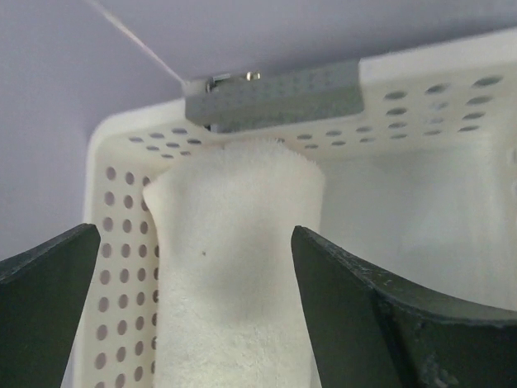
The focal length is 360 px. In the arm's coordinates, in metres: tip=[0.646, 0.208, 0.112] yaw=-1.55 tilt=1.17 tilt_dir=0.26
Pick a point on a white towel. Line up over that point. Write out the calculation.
White towel: pixel (230, 201)
Where the gripper would land: (270, 247)
Error right in the picture ≈ -0.001 m
Error up in the picture ≈ 0.020 m
Picture right, in the arm's axes = (cos(yaw), sin(yaw)) = (cos(-1.55), sin(-1.55)) = (0.021, -1.000)
Picture up, in the arm's axes = (-sin(yaw), cos(yaw)) = (1.000, 0.021)
Move = error right · picture right + error up · picture up = -0.001 · (0.021, -1.000) + 0.020 · (1.000, 0.021) = (0.020, 0.001) m
New position = tip + move = (0.646, 0.208) + (0.020, 0.001) = (0.666, 0.209) m
Distance to move = √(0.020² + 0.001²) = 0.02002 m
Lined up already (within 0.02 m)? 0.02002 ≥ 0.02, so no
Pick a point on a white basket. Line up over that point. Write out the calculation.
White basket: pixel (441, 202)
Where the gripper would land: (270, 247)
Error right in the picture ≈ 0.095 m
Error up in the picture ≈ 0.021 m
Picture right, in the arm's axes = (cos(yaw), sin(yaw)) = (cos(-1.55), sin(-1.55)) = (0.021, -1.000)
Picture up, in the arm's axes = (-sin(yaw), cos(yaw)) = (1.000, 0.021)
Move = error right · picture right + error up · picture up = 0.095 · (0.021, -1.000) + 0.021 · (1.000, 0.021) = (0.023, -0.095) m
New position = tip + move = (0.646, 0.208) + (0.023, -0.095) = (0.669, 0.113) m
Distance to move = √(0.023² + (-0.095)²) = 0.098 m
Lined up already (within 0.02 m)? 0.098 ≥ 0.02, so no
